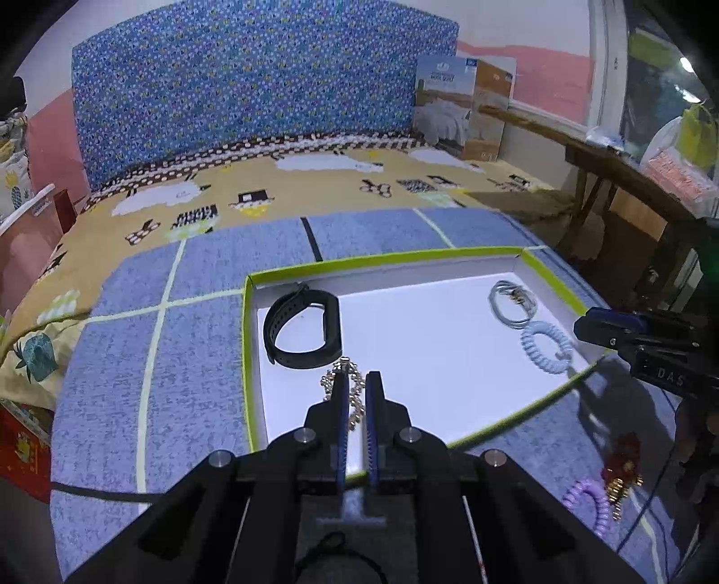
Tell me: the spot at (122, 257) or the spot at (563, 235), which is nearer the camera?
the spot at (122, 257)
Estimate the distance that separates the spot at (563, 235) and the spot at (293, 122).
118.9 centimetres
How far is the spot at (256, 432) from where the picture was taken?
12.0 centimetres
